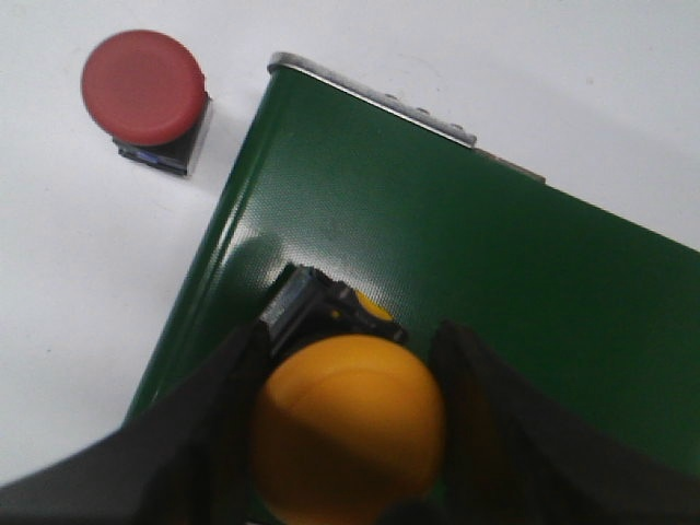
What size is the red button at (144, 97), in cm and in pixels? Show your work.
Actual span ≈ 3.7 cm
Endpoints: (144, 31), (144, 144)
Span in the image = 144 − 31 = 113 px
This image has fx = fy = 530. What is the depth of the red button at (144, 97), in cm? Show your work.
Distance = focal length × actual span ÷ span in the image = 530 × 3.7 ÷ 113 = 17.4 cm
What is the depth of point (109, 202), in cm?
24.4
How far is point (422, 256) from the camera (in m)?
0.20
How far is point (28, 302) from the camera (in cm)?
23.6
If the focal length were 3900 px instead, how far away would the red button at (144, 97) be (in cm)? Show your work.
Distance = focal length × actual span ÷ span in the image = 3900 × 3.7 ÷ 113 = 127.7 cm
